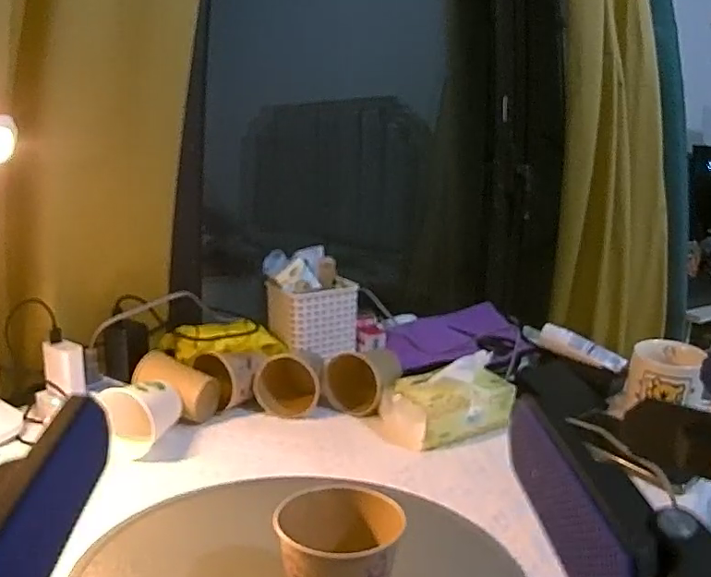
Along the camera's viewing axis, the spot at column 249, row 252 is 88 cm out.
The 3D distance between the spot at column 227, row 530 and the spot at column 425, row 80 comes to 104 cm.
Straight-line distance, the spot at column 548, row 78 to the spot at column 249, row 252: 86 cm.
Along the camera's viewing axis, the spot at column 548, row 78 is 124 cm out.
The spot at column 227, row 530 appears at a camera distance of 40 cm.
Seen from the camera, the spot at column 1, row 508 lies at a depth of 8 cm.
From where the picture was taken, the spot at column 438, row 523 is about 43 cm away.
